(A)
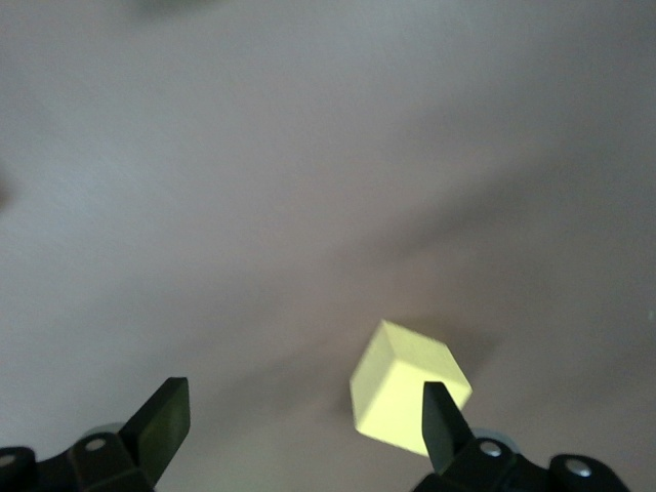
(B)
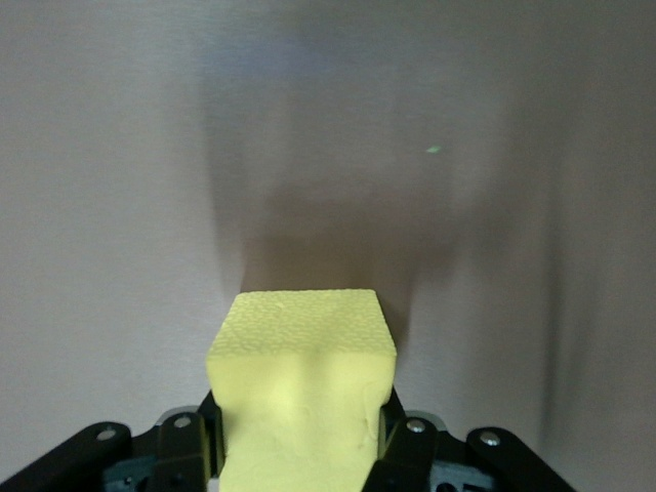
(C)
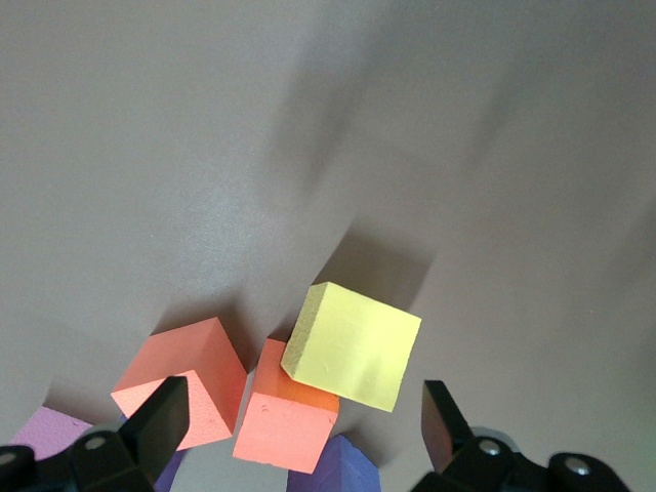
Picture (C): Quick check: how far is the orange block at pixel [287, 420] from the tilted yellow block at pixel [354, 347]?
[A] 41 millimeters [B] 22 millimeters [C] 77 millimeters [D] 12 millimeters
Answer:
C
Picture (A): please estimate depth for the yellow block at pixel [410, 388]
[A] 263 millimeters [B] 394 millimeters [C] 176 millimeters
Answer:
A
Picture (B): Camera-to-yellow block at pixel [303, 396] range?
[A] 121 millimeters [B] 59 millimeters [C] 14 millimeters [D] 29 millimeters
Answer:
A
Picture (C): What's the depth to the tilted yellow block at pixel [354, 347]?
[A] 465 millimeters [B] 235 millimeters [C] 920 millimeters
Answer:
B
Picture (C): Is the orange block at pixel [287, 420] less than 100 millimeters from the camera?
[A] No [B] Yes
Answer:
A
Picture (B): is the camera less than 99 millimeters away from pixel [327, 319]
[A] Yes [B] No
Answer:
B
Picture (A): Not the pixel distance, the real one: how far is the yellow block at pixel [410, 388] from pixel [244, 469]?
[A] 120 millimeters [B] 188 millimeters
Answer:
B
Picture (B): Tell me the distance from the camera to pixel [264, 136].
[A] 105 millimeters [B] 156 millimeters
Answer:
B
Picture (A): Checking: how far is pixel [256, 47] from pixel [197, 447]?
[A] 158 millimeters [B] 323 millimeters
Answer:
B
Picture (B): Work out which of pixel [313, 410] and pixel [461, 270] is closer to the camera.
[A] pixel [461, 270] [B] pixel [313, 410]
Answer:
B
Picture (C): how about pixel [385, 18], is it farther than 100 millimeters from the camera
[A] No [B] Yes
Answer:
B
